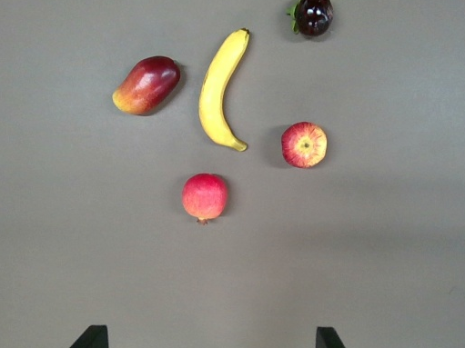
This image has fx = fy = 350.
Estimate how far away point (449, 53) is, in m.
0.556
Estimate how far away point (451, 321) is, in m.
0.660
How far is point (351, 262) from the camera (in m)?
0.649
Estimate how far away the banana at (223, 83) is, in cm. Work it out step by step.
Actual size ≈ 16.6 cm
Edges: (222, 144), (225, 39)
Size in pixels = sqrt((225 - 222)^2 + (144 - 39)^2) = 105 px
Depth = focal length * actual size / size in pixels = 350 * 16.6 / 105 = 55.3 cm
